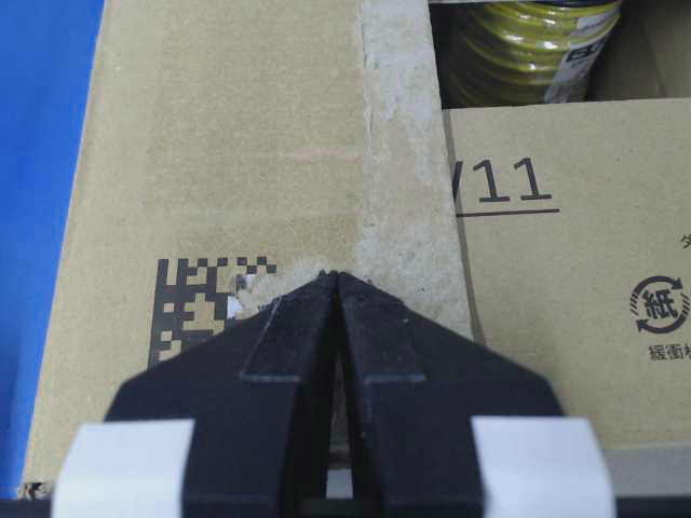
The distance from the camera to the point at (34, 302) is 31 cm.
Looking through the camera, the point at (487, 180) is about 19 cm away.
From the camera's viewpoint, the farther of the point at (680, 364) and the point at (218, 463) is the point at (680, 364).
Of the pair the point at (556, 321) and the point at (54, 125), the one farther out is the point at (54, 125).
